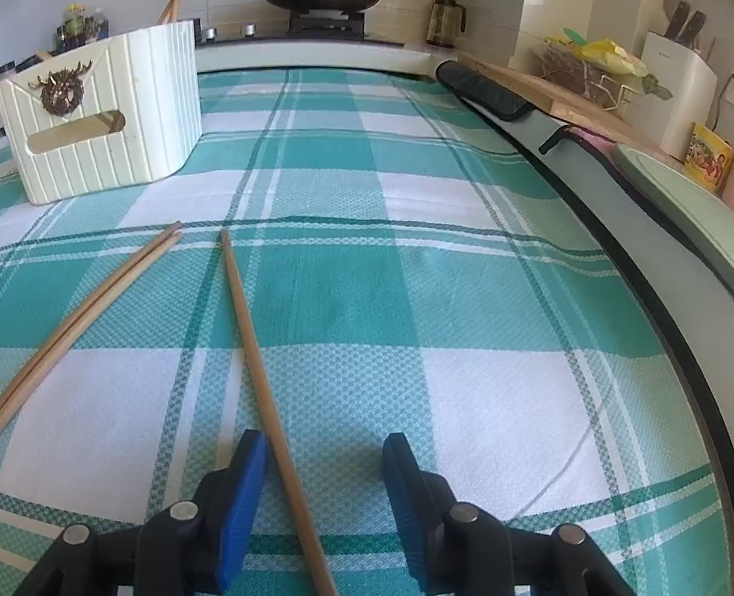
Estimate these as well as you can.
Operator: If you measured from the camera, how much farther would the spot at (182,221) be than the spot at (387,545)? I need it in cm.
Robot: Looks like 11.0 centimetres.
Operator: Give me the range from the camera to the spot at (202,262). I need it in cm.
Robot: That's 18.3 centimetres.
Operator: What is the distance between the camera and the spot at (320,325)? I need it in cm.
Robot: Estimated at 16.0 centimetres.
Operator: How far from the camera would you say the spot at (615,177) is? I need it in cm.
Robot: The depth is 22.1 centimetres.
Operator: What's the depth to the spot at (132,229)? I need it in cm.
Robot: 20.0 centimetres, roughly.
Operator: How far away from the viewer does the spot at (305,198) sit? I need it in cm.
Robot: That's 23.8 centimetres.
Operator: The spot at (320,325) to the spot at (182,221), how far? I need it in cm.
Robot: Around 12.2 centimetres.
